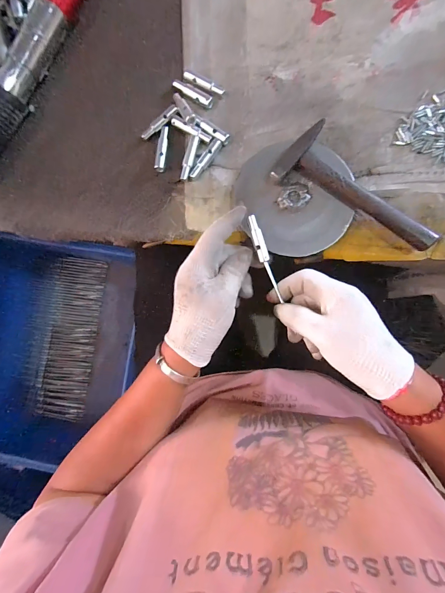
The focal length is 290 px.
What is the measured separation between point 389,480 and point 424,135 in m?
0.333

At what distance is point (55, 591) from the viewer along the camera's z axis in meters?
0.174

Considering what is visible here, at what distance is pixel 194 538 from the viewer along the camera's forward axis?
0.191m

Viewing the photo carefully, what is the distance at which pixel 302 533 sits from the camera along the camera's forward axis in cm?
18.9

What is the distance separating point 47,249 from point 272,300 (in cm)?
48.0

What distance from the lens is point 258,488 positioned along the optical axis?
0.709ft

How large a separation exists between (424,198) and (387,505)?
0.289 meters

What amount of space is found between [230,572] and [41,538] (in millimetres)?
141

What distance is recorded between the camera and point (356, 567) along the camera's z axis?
0.564 feet

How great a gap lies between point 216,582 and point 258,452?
0.300 ft

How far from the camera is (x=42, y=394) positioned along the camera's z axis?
25.33 inches

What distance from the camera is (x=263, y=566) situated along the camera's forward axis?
0.577ft

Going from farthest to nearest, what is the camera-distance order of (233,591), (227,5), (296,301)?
(227,5), (296,301), (233,591)

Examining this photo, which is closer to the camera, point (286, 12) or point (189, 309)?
point (189, 309)

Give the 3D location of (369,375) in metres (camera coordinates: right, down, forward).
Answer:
(0.123, 0.066, 0.240)

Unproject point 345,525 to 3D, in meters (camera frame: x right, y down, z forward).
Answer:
(0.082, 0.153, 0.192)

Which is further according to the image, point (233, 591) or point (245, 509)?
point (245, 509)

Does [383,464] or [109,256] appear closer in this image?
[383,464]

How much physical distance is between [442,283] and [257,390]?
1.381ft

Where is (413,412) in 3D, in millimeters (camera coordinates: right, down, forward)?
(164, 100, 247)

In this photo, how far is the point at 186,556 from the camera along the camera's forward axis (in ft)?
0.598

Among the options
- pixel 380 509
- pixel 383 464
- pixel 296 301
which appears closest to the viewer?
pixel 380 509

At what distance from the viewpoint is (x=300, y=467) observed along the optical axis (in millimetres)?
232
